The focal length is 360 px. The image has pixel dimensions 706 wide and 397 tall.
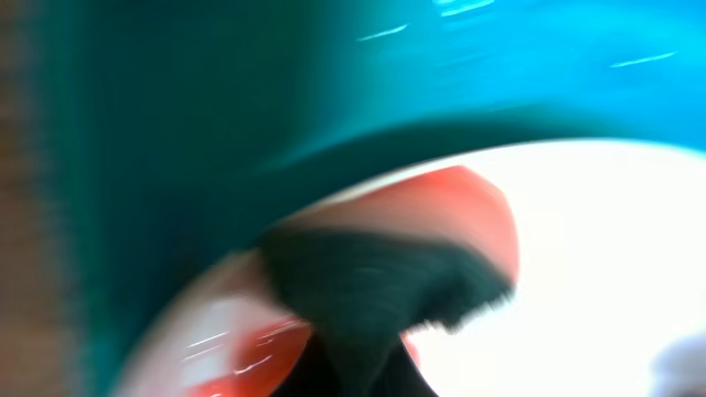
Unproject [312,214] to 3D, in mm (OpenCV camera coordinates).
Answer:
(-10, 3, 84)

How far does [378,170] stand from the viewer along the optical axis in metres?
0.081

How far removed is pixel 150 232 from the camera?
8.3cm

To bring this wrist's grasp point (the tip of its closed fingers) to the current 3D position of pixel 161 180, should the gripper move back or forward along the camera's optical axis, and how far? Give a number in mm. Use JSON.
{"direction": "back", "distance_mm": 17}

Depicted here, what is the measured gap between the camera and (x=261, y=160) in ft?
0.258

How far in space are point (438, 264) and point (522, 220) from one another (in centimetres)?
2.3

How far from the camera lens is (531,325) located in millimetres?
103

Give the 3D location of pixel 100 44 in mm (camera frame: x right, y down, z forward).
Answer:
(-47, -29, 66)

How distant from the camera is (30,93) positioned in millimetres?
70

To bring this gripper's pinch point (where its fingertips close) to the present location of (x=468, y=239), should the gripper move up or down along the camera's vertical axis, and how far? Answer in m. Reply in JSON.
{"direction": "up", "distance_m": 0.024}

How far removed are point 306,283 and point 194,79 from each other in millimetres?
53

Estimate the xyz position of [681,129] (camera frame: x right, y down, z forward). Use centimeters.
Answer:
(7.6, -1.6, 8.3)

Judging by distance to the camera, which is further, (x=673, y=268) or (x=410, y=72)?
(x=673, y=268)

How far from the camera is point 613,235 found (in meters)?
0.092

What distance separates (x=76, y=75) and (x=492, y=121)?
0.277 ft

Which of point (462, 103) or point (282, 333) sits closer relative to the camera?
point (462, 103)

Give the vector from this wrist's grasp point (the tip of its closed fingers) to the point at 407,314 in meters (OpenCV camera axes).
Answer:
(0.015, -0.003, 0.001)

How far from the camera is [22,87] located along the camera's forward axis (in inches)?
2.72

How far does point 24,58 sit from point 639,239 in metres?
0.145

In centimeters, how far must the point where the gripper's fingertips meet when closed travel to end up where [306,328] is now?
1.2

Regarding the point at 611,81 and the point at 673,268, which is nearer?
the point at 611,81

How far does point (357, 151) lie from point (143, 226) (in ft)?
0.171

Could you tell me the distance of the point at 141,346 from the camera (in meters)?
0.096

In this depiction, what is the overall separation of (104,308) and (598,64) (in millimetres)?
130

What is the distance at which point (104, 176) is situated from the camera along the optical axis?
0.252ft
